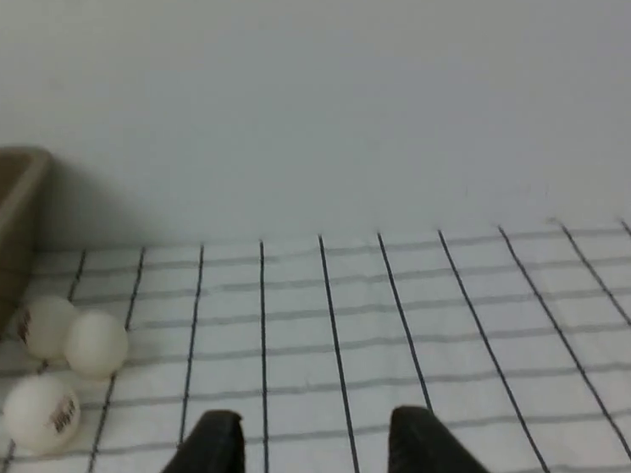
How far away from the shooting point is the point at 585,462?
40.2 cm

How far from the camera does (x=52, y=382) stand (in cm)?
42.2

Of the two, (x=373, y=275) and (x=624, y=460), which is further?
(x=373, y=275)

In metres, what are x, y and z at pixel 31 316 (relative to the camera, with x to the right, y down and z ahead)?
(-0.180, 0.051, 0.481)

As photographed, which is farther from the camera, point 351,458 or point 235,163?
point 235,163

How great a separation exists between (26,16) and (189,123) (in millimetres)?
134

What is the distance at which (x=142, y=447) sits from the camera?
1.392 feet

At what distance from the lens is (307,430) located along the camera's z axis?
43.1 cm

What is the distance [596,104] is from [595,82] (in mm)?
17

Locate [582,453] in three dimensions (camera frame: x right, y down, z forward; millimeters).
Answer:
(141, 115, 408)

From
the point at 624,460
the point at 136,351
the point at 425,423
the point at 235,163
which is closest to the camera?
the point at 425,423

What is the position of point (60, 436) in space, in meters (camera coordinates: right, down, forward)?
(-0.140, 0.110, 0.413)

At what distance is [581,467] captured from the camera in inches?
15.74

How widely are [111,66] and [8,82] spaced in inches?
3.05

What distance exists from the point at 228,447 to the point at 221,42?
0.484 meters

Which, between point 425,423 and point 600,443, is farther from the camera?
point 600,443

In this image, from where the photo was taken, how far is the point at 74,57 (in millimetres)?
554

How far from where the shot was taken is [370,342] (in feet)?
1.642

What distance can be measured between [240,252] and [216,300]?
0.072 metres

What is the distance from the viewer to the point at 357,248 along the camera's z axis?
612mm

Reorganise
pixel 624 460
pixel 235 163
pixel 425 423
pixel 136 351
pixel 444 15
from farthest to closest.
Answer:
pixel 235 163, pixel 444 15, pixel 136 351, pixel 624 460, pixel 425 423

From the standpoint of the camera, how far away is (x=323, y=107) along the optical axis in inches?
22.71

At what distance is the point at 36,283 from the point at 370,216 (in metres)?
0.267
